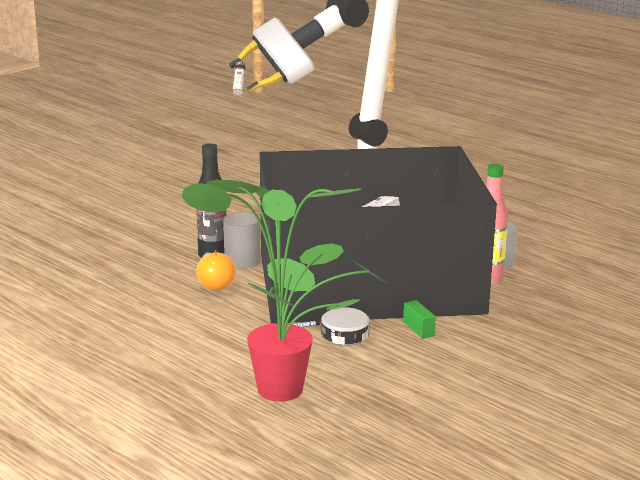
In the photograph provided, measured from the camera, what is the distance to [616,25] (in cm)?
416.7

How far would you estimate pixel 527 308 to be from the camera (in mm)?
2184

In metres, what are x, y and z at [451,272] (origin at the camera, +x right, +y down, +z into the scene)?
(0.236, 0.058, 2.117)

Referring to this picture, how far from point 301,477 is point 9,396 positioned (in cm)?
51.8

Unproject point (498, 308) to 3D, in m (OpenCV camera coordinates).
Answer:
(0.331, 0.127, 2.183)

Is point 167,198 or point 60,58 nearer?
point 167,198

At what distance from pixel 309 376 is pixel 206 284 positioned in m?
0.354

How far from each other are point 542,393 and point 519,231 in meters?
0.656

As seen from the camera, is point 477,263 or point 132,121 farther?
point 132,121

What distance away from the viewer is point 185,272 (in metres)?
2.311

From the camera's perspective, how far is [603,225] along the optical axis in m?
2.540

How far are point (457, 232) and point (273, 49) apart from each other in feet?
2.081

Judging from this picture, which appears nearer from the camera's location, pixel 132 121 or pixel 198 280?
pixel 198 280

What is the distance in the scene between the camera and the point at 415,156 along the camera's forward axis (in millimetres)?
2336

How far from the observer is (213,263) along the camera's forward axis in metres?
2.203

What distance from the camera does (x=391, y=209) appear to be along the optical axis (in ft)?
6.738

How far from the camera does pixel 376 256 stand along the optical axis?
2088 millimetres

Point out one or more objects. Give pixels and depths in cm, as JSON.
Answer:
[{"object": "battery", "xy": [239, 78], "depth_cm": 245.3}, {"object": "block", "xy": [419, 319], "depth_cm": 206.9}]
